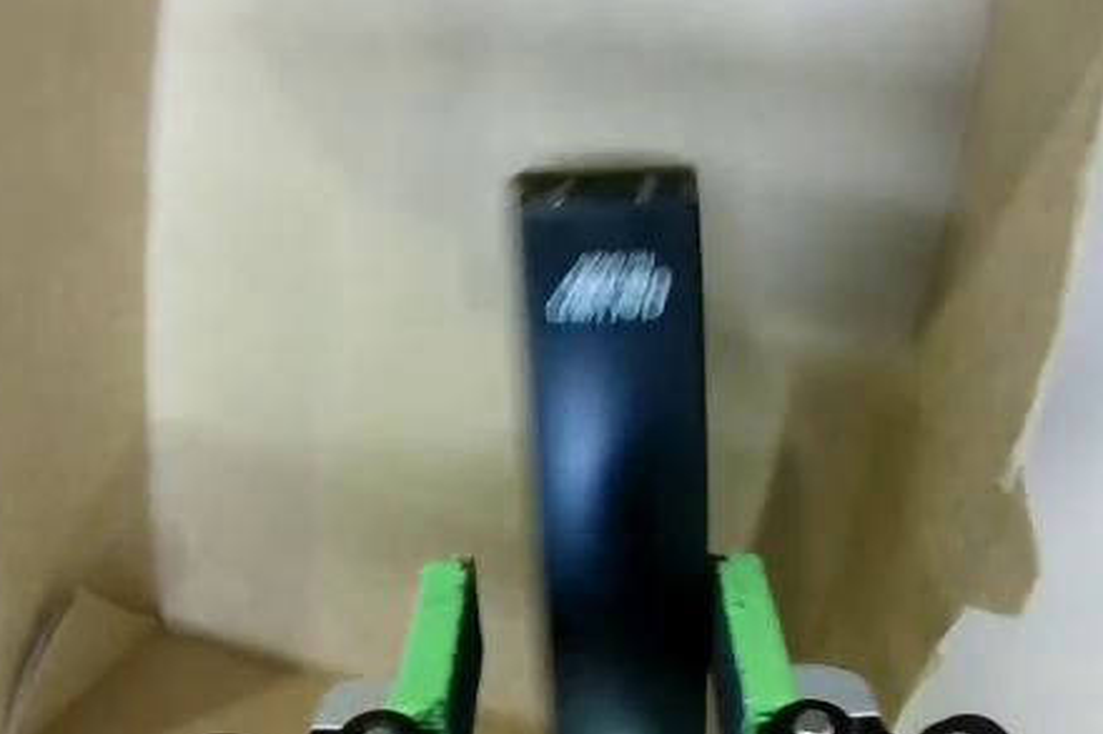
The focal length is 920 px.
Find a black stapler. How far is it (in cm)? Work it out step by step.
Pixel: (607, 397)
Edge pixels: (536, 508), (706, 497)
Size in the image = √((706 - 536)² + (508 - 497)²) = 170 px
Actual size ≈ 2.9 cm
Distance from the camera = focal length × actual size / size in the image = 920 × 2.9 / 170 = 15.7 cm
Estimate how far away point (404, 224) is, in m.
0.199
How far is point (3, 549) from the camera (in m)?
0.175
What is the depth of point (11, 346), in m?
0.169
